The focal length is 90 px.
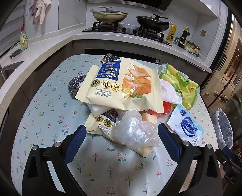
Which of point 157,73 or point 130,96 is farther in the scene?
point 157,73

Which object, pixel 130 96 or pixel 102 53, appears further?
pixel 102 53

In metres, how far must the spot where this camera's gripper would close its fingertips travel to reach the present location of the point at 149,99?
0.06

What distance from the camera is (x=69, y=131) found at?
0.18 meters

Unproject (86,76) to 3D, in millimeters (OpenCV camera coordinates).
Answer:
(-64, -40, 160)

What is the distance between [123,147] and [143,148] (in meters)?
0.04

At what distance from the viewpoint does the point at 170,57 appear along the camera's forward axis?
2.039 feet

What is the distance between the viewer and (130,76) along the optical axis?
165 mm

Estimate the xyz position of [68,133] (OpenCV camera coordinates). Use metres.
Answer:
(-0.119, 0.080, 0.173)

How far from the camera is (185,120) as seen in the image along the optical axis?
21.3 centimetres

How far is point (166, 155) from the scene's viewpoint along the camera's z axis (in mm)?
165

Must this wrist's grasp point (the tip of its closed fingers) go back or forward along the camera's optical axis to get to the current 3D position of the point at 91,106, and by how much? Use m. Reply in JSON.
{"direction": "forward", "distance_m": 0.021}

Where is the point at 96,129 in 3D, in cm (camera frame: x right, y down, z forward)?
(-4.5, 5.8, 15.7)

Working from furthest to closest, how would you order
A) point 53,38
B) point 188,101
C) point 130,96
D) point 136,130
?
point 53,38 → point 188,101 → point 130,96 → point 136,130

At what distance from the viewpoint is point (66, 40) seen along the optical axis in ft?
1.42

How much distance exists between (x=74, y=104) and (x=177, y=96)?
0.840 ft

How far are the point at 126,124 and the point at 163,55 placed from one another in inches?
27.10

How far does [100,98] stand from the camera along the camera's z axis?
0.14m

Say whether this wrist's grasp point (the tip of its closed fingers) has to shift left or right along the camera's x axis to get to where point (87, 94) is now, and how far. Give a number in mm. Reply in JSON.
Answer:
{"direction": "left", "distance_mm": 53}

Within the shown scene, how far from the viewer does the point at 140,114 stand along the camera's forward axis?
0.449 feet

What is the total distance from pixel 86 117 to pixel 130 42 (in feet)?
1.85

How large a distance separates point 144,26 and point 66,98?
859 mm

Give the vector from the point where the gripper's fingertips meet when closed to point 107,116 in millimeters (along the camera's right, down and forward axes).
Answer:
(-25, 0, 36)

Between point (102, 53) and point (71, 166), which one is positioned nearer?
point (71, 166)

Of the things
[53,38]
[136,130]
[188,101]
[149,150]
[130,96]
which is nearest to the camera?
[136,130]

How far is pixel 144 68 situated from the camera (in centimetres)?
17.4

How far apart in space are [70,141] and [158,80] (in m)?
0.16
